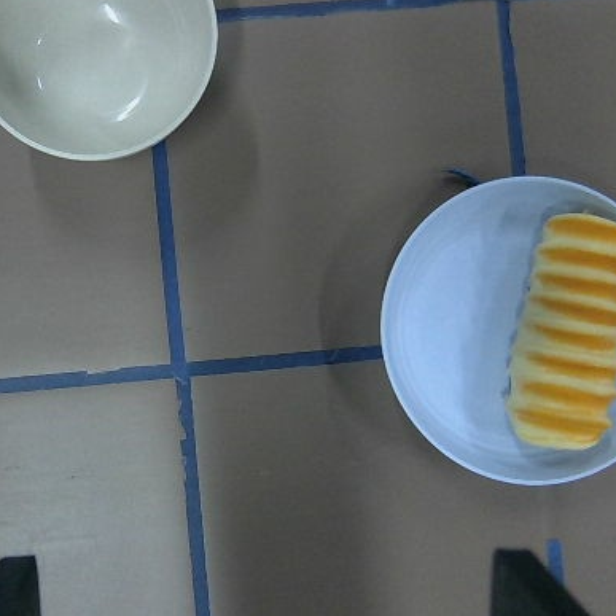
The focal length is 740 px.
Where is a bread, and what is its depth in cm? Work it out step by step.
Pixel: (572, 331)
Opposite edges: (554, 446), (587, 216)
Span in the image = √((587 - 554)² + (446 - 216)²) = 232 px
True span ≈ 14.8 cm
Distance from the camera = focal length × true span / span in the image = 740 × 14.8 / 232 = 47.2 cm
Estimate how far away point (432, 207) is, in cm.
50.7
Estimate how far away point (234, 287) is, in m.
0.503
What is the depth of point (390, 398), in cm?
50.3
